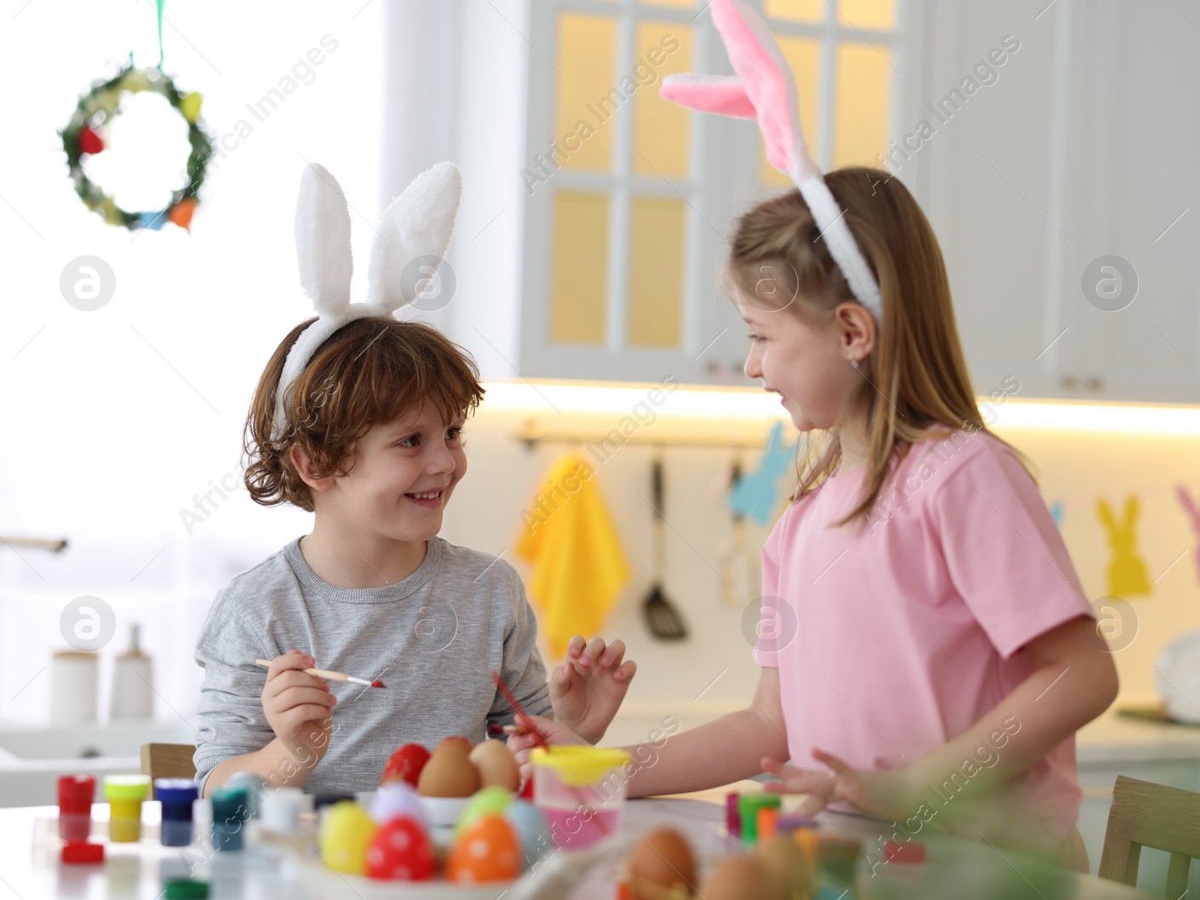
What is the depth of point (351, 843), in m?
2.359
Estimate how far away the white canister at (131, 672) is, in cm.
398.9
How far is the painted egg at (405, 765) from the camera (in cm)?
262.0
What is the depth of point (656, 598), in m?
4.721
